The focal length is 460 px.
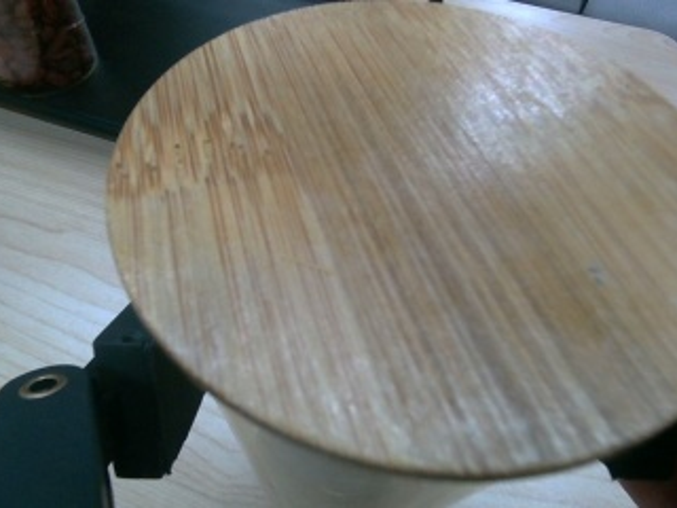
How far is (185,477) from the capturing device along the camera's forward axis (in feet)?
0.550

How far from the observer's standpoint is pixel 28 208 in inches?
9.20

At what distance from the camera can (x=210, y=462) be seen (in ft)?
0.561

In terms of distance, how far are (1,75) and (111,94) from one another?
57 millimetres

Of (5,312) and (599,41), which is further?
(599,41)

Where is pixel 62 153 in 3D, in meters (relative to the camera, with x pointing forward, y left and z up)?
(0.257, 0.157, 0.057)

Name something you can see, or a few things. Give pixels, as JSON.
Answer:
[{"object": "bamboo lid", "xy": [436, 231]}]

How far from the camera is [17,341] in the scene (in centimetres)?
19.3

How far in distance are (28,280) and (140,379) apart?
17.4 centimetres

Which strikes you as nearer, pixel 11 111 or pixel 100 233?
pixel 100 233

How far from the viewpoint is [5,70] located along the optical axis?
253 mm

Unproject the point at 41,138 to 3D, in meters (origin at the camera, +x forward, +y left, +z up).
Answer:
(0.262, 0.172, 0.067)

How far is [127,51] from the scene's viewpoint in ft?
0.978

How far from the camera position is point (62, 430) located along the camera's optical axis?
62 mm

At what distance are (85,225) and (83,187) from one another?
0.090 feet

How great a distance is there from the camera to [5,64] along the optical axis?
9.84 inches

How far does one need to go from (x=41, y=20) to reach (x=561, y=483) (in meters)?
0.332

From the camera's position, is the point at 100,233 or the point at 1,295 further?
the point at 100,233
